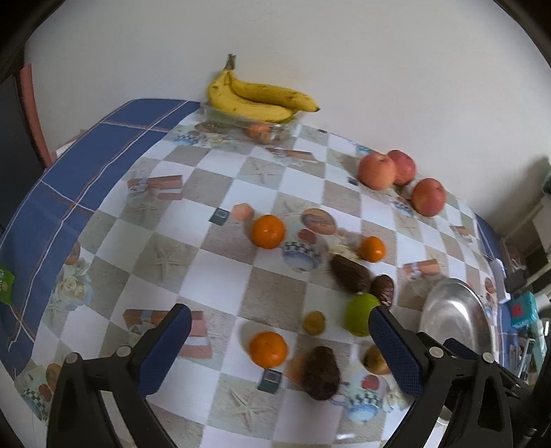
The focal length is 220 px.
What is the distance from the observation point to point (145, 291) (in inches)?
7.51

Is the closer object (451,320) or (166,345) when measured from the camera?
(166,345)

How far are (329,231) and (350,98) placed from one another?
308 mm

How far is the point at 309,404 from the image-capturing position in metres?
0.15

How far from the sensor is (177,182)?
283 mm

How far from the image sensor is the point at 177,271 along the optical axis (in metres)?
0.21

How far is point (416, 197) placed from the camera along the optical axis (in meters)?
0.35

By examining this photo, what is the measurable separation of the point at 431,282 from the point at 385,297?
0.13 metres

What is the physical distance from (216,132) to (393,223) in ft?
1.17

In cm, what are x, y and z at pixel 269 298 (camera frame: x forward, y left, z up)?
(21.6, 0.6, -7.8)

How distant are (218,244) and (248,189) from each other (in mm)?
96

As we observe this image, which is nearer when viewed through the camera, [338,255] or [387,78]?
[338,255]

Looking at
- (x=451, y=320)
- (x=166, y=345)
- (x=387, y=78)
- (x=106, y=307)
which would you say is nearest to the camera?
(x=166, y=345)

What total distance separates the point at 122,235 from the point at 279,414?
0.27 meters

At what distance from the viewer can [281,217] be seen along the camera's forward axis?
0.28 metres

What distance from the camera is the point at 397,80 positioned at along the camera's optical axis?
1.042ft

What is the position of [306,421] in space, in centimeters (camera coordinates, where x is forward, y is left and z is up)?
(14.1, -3.0, -18.9)

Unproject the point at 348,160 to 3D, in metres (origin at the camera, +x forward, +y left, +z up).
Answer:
(0.408, -0.147, 0.131)

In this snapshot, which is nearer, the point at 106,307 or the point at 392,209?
the point at 106,307

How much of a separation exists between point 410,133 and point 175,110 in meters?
0.54

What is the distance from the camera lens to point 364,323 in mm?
185

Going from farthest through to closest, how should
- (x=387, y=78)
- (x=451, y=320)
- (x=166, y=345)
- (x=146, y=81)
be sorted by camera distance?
(x=146, y=81), (x=387, y=78), (x=451, y=320), (x=166, y=345)

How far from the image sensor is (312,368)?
0.529ft
